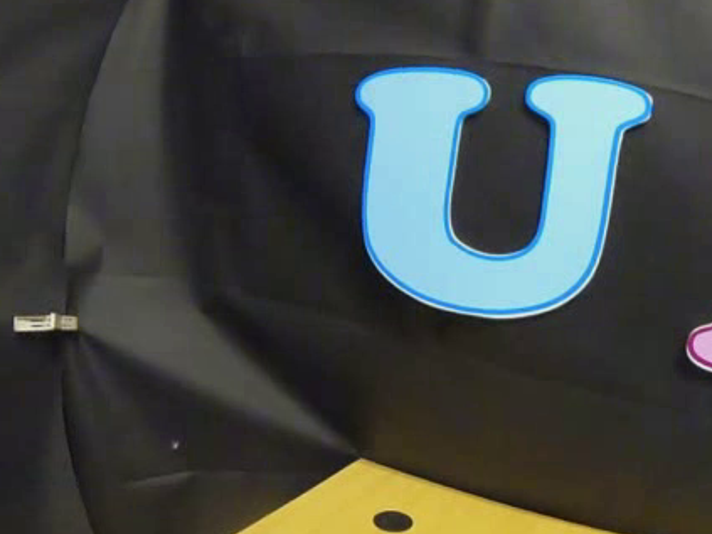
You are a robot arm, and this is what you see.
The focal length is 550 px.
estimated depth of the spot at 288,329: 0.736 meters
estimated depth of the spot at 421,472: 0.734 meters
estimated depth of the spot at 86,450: 0.726 meters
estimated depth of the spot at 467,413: 0.648 meters
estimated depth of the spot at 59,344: 0.691 meters
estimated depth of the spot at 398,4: 0.589 meters
